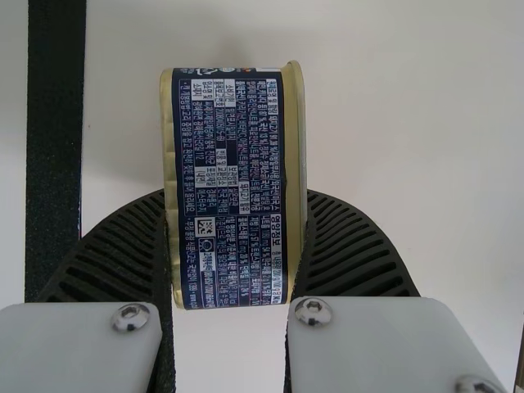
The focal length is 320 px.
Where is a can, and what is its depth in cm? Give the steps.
Location: (233, 122)
Edges: (230, 68), (242, 306)
Size in the image = sqrt((242 - 230)^2 + (306 - 68)^2) = 238 px
Physical size ≈ 7.8 cm
Depth = focal length * physical size / size in the image = 320 * 7.8 / 238 = 10.5 cm
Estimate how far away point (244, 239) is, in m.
0.104
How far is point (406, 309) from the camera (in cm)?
6.3
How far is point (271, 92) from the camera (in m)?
0.102
